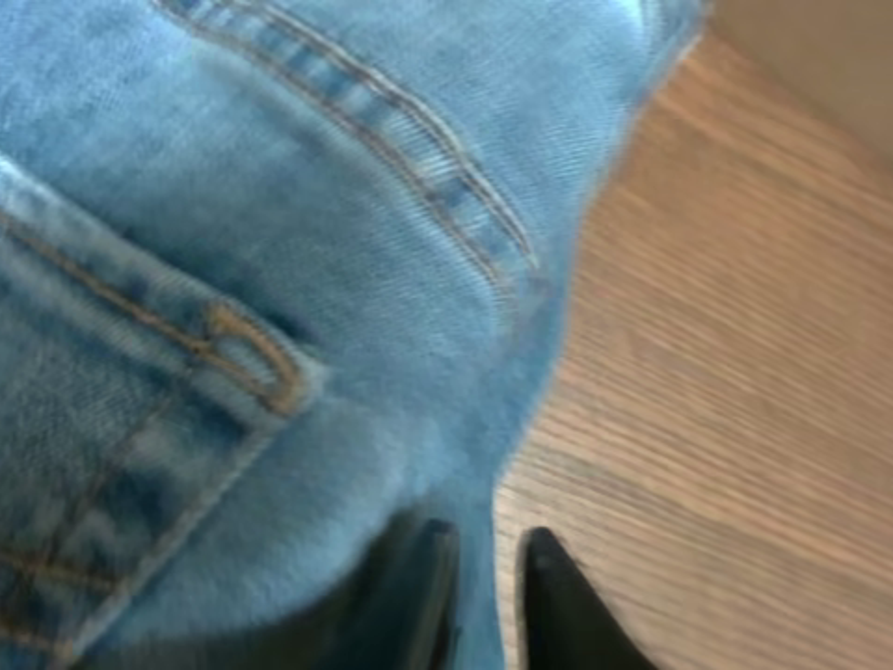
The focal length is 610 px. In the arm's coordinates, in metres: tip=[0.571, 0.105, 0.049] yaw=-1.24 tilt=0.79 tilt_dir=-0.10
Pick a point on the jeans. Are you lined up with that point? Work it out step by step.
Jeans: at (242, 196)
Where the gripper would land, going straight down: (402, 530)
Error right in the picture: about -0.042 m
Error up in the picture: about 0.074 m
Picture right, in the arm's axes = (cos(yaw), sin(yaw)) = (cos(-1.24), sin(-1.24)) = (0.325, -0.946)
Picture up, in the arm's axes = (-sin(yaw), cos(yaw)) = (0.946, 0.325)
Move = error right * picture right + error up * picture up = -0.042 * (0.325, -0.946) + 0.074 * (0.946, 0.325) = (0.056, 0.064) m
Goal = tip + move = (0.571, 0.105) + (0.056, 0.064) = (0.627, 0.169) m
Length of the move = sqrt(0.056^2 + 0.064^2) = 0.085 m
Lined up (within 0.02 m)? 0.085 >= 0.02, so no
